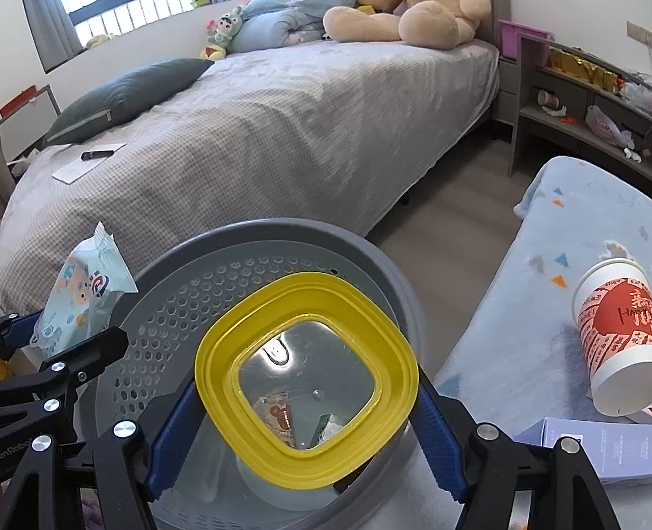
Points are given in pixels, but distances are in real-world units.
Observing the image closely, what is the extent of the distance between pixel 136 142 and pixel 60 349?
0.43 m

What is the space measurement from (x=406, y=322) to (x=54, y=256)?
16.90 inches

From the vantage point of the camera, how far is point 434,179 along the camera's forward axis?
43.46 inches

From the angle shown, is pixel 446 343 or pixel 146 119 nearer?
pixel 146 119

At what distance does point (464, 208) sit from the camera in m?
0.98

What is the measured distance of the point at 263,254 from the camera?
0.29m

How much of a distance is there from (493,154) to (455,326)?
0.97 m

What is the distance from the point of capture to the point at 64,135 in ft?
1.87

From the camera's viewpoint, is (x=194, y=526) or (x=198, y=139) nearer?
(x=194, y=526)

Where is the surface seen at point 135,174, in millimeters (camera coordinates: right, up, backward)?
(-261, 131, -365)

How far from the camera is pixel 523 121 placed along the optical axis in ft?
3.24

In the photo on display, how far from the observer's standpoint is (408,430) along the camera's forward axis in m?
0.13

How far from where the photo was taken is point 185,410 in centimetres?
8.2

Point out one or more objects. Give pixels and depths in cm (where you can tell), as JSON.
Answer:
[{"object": "lilac box", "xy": [623, 448]}, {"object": "yellow-rimmed clear plastic lid", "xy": [306, 383]}, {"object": "blue patterned cloth", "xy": [562, 230], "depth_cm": 25.3}]

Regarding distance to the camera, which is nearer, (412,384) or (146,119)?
(412,384)

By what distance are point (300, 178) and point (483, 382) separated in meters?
0.48

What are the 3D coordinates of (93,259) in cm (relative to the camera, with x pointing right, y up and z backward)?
(-11.9, 0.5, -12.9)

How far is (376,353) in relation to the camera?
0.387 ft
